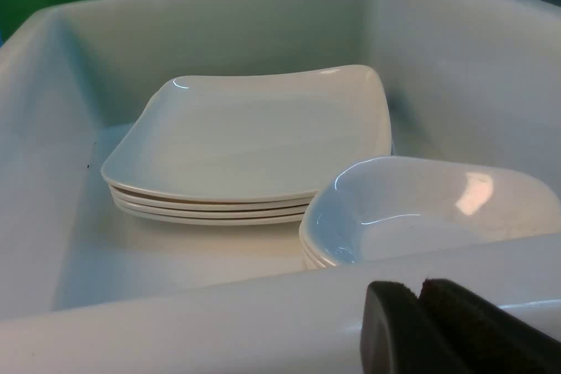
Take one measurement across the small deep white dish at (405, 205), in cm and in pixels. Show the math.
Actual size ≈ 12.5 cm
Edge pixels: (302, 220), (544, 183)
Size in pixels = √((544 - 302)² + (220 - 183)²) = 245 px
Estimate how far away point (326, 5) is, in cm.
56.0
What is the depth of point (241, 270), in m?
0.358
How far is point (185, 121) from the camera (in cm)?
49.9
